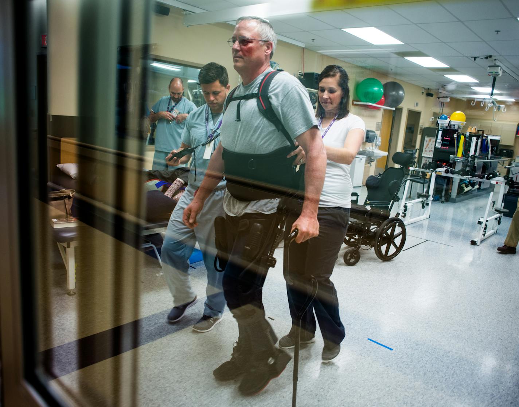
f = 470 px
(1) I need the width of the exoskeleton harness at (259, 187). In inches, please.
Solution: 13.9 in
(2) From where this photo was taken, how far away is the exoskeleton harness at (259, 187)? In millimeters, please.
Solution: 2151 mm
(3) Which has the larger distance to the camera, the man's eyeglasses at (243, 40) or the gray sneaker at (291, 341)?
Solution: The gray sneaker
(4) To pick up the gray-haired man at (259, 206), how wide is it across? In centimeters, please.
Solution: 55.3 cm
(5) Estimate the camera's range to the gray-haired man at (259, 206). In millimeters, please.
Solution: 2191 mm
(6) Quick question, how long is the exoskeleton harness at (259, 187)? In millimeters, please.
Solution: 935 mm
